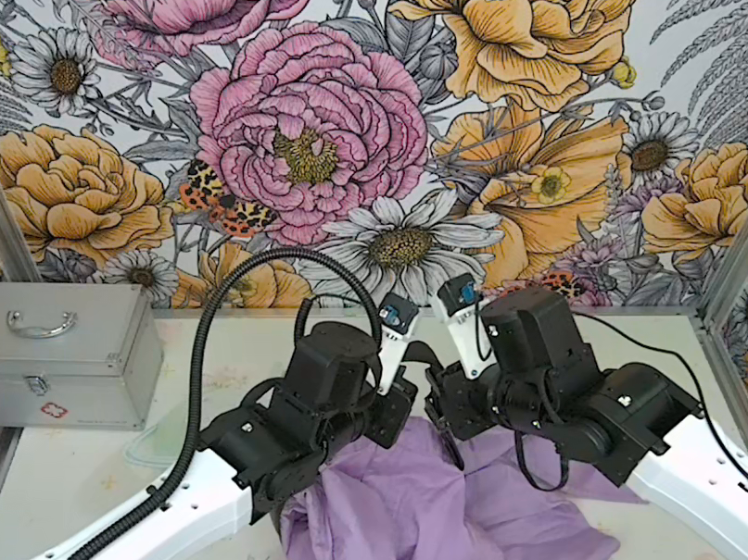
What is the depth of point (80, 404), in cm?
103.6
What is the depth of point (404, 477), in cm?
87.6
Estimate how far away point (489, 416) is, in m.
0.645
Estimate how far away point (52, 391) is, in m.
1.005
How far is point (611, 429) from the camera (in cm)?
50.4
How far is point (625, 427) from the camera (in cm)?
49.7
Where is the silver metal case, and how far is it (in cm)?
(54, 354), 97.0 cm
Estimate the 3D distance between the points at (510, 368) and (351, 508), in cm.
28.3
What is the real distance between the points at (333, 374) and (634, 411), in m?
0.228
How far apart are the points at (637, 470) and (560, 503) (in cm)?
45.7
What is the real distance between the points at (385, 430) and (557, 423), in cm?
20.6
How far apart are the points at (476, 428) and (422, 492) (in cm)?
21.9
